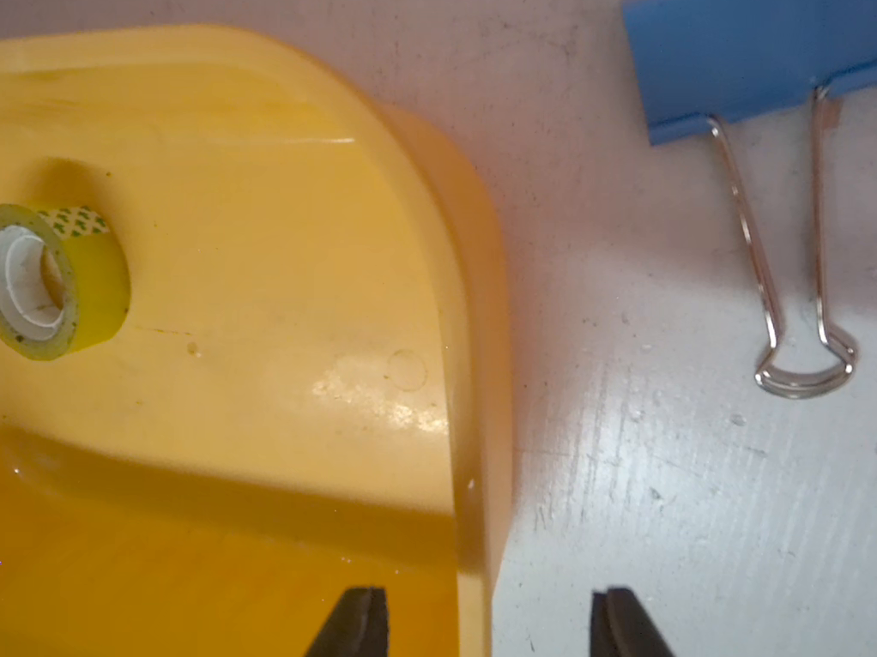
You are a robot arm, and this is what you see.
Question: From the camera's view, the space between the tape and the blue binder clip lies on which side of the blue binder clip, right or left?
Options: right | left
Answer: left

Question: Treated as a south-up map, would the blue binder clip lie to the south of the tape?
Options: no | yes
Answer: yes

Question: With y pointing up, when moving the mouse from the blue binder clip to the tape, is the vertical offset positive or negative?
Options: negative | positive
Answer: negative

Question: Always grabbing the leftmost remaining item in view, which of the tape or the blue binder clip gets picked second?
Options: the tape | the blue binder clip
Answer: the blue binder clip

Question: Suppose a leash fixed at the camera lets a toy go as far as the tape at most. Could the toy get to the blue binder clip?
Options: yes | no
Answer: yes

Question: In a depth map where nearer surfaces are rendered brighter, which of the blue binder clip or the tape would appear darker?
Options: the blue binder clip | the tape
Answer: the tape

